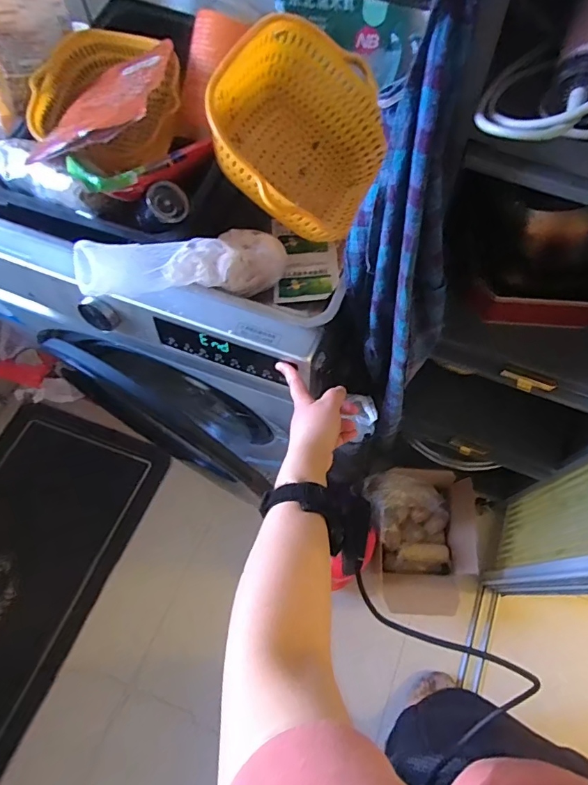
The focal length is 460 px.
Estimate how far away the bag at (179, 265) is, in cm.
50.5
